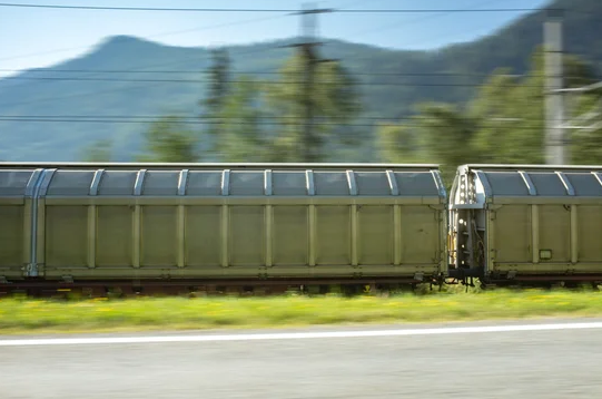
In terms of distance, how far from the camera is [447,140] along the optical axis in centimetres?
4680

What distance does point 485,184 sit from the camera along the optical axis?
52.7 ft

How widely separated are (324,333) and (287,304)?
3202mm

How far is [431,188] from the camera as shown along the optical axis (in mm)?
15795

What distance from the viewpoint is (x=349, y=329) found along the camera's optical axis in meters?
6.96

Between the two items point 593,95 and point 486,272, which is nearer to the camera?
point 486,272

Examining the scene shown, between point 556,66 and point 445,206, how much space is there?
890cm

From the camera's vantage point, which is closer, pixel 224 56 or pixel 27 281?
pixel 27 281

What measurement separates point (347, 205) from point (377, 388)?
10.8 meters

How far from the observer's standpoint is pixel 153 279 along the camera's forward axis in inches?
604

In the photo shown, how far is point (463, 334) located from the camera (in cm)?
647

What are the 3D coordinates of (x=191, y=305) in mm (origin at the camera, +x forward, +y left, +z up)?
(9732, 1620, -1579)

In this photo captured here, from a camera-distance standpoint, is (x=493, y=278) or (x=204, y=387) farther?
(x=493, y=278)

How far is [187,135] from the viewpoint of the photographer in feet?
173

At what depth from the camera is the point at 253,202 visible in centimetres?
1530

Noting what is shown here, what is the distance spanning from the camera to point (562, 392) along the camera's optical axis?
4599 mm

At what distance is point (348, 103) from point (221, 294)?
3400 centimetres

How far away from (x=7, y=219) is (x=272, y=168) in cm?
621

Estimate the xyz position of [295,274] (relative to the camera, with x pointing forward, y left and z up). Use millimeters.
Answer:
(15450, 131, -1776)

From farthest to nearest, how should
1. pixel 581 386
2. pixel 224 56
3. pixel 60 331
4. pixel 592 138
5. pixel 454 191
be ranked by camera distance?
1. pixel 224 56
2. pixel 592 138
3. pixel 454 191
4. pixel 60 331
5. pixel 581 386

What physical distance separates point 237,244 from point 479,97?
47.9 meters

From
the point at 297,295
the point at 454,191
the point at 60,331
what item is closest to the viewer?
the point at 60,331

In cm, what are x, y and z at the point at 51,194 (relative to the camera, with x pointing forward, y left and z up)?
(1510, 574, 12)
